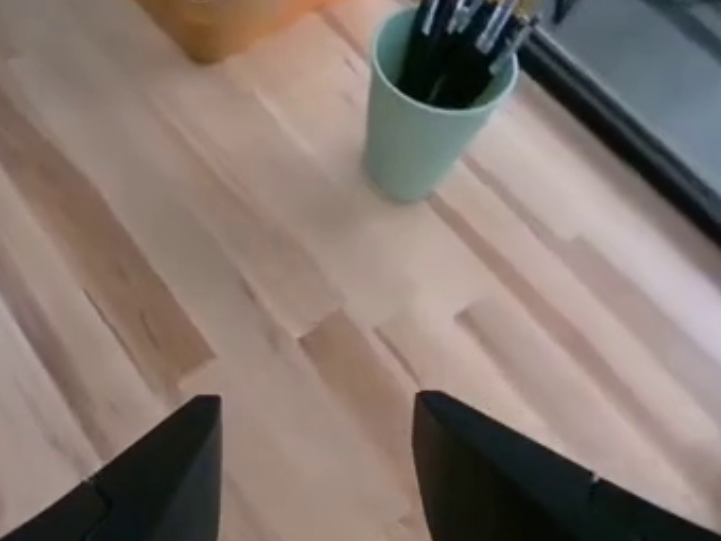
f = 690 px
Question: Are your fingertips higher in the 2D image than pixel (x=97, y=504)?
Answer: Yes.

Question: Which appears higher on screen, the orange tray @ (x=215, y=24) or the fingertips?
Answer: In the photo, the orange tray @ (x=215, y=24) appears higher than the fingertips.

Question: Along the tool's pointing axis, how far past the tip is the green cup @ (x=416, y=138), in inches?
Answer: About 12.1in along the axis.

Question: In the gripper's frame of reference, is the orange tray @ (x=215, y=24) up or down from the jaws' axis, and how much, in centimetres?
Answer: The up/down offset of the orange tray @ (x=215, y=24) from the tool axis, in the gripper frame, is 6.8cm up.

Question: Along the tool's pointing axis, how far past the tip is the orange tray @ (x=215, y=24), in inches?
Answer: About 16.1in along the axis.

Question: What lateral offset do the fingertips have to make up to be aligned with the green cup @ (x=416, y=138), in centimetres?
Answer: For the green cup @ (x=416, y=138): 7.9cm to the right.

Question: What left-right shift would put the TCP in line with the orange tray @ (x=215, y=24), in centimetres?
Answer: From here, 4.3cm to the left.

